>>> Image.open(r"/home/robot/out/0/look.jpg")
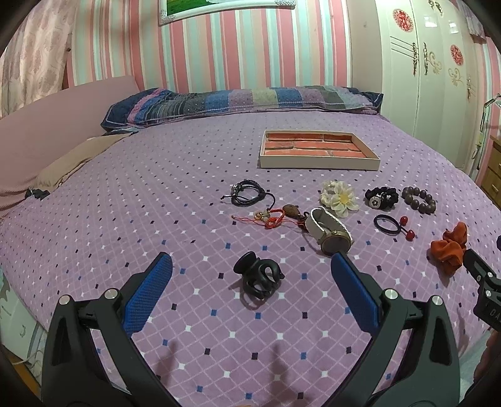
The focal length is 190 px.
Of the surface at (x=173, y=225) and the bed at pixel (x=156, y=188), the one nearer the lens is the surface at (x=173, y=225).
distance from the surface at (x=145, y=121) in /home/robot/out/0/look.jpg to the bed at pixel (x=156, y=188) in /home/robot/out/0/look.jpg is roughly 1.119m
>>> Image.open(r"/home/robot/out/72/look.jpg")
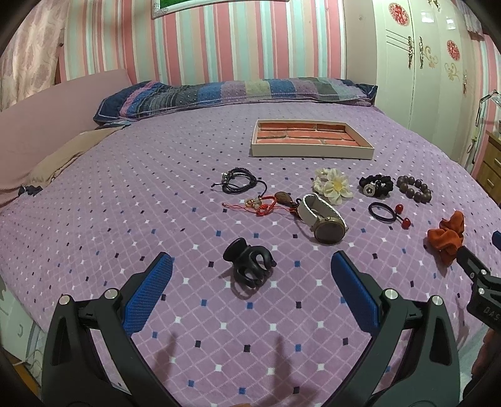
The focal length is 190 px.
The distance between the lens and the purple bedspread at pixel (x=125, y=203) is 0.341m.
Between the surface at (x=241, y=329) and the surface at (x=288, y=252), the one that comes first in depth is the surface at (x=241, y=329).
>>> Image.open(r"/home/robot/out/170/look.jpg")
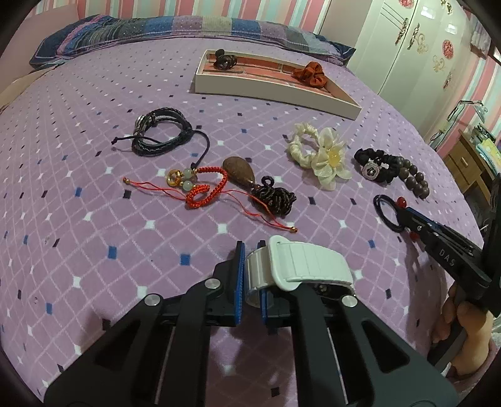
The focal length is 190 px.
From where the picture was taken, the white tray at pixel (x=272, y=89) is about 0.287m away.
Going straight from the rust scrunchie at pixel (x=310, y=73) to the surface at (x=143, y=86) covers 0.377m.
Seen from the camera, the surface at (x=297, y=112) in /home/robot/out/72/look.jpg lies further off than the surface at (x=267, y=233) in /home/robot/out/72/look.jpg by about 0.638m.
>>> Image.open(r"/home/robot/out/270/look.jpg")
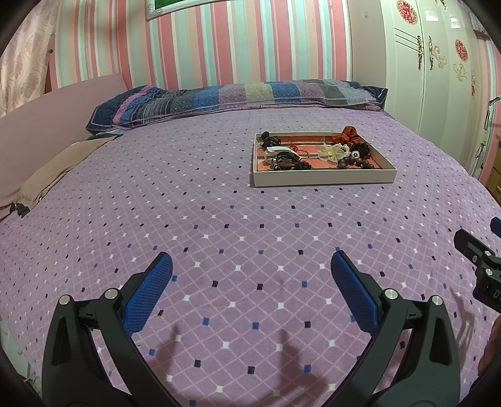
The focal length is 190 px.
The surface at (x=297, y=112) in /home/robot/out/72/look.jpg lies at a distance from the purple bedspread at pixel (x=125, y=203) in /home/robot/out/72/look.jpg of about 0.881m.
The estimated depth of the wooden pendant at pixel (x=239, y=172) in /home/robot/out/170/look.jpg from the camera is 0.162m.
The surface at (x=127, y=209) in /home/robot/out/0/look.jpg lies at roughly 0.365m from the camera.
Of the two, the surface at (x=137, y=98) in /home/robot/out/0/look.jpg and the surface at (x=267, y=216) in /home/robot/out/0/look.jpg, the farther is the surface at (x=137, y=98) in /home/robot/out/0/look.jpg.
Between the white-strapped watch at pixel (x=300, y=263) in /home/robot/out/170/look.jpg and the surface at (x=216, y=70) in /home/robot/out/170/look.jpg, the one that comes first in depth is the white-strapped watch at pixel (x=300, y=263) in /home/robot/out/170/look.jpg.
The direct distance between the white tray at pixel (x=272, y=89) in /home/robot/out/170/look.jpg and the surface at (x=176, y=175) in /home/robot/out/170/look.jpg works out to 0.237m.
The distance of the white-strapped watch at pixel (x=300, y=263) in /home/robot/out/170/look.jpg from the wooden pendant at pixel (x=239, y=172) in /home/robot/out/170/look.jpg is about 0.101m.
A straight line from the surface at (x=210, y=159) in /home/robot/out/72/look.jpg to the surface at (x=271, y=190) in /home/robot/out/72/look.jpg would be 0.205m long.
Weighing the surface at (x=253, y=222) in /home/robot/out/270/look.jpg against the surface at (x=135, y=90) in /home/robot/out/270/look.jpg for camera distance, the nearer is the surface at (x=253, y=222) in /home/robot/out/270/look.jpg.
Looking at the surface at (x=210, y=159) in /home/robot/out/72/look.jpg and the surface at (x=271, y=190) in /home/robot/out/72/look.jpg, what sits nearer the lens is the surface at (x=271, y=190) in /home/robot/out/72/look.jpg.
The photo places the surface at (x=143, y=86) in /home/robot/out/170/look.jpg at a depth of 0.263m.
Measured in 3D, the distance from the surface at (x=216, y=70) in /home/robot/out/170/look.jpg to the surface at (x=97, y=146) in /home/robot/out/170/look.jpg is 0.321m.
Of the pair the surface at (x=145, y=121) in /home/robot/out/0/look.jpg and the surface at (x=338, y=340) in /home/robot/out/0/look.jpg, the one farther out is the surface at (x=145, y=121) in /home/robot/out/0/look.jpg.
